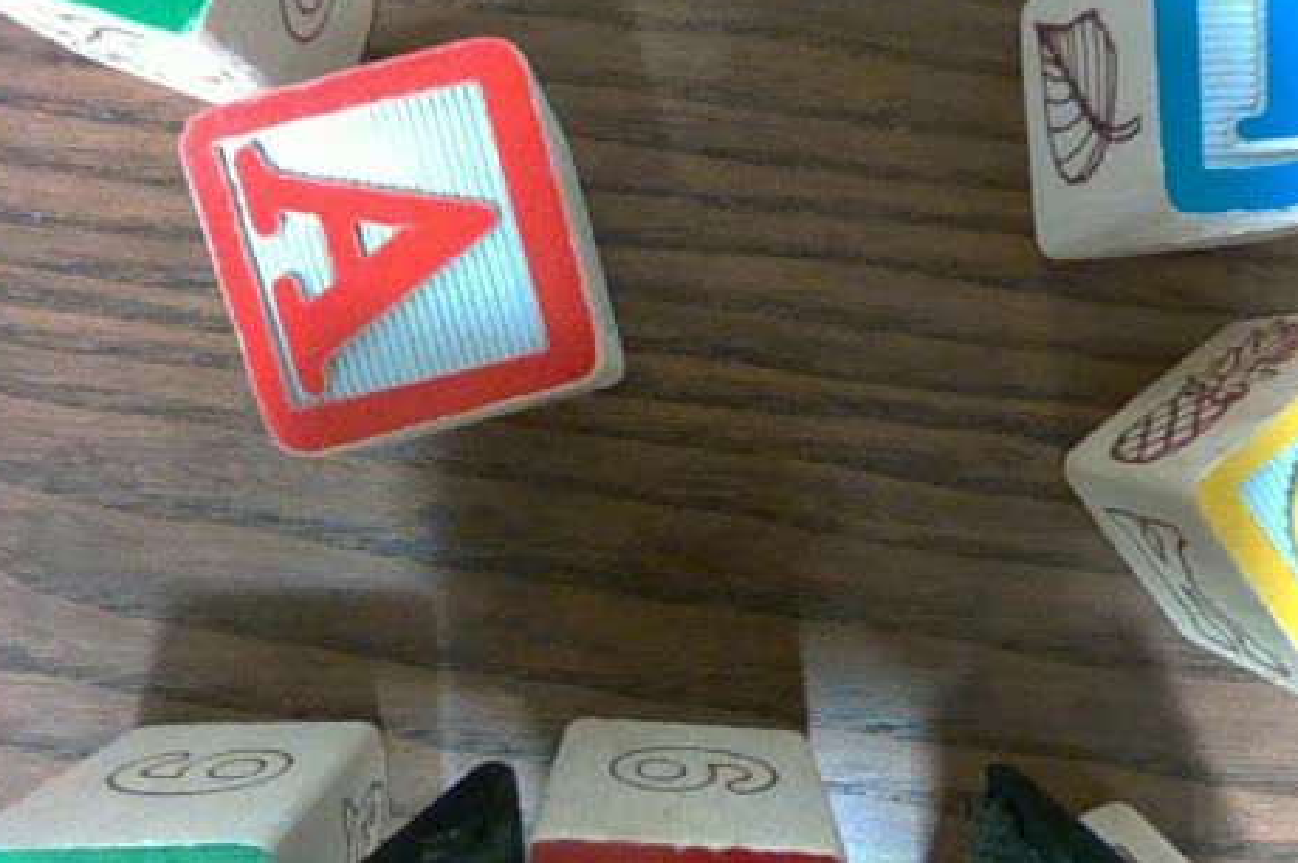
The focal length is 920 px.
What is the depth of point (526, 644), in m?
0.110
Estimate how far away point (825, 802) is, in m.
0.093
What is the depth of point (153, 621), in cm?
10.7
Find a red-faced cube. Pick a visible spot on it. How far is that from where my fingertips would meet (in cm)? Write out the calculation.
Where the fingertips would meet: pixel (728, 819), depth ≈ 9.5 cm
Red-faced cube: pixel (382, 173), depth ≈ 7.5 cm
Forward = object depth - fingertip depth = 7.5 - 9.5 = -2.0 cm
Right of the fingertips ≈ -2.8 cm
Down from the fingertips ≈ -6.0 cm
Straight-line distance = √(forward² + right² + down²) = √((-2.0)² + (-2.8)² + (-6.0)²) = 6.9 cm
